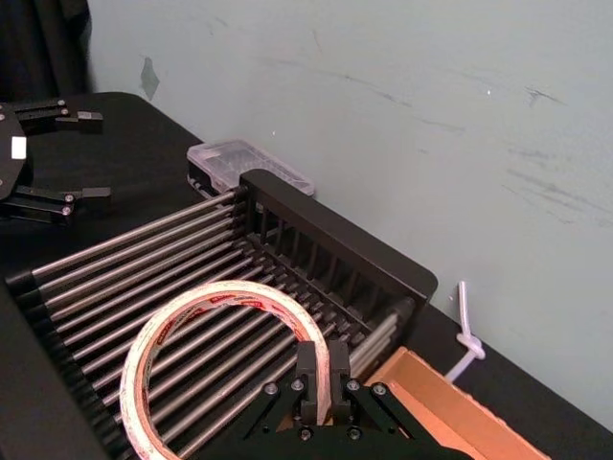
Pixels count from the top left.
Of point <446, 261> and point <229, 145>, the camera is closer to point <446, 261>.
From the viewpoint of this photo, point <123, 296> is 332 millimeters away.
Measured point to point, point <27, 233> and point <248, 63> are 327 millimeters apart.
The nearer to the camera, of point <248, 63> and point <465, 173>, is point <465, 173>.
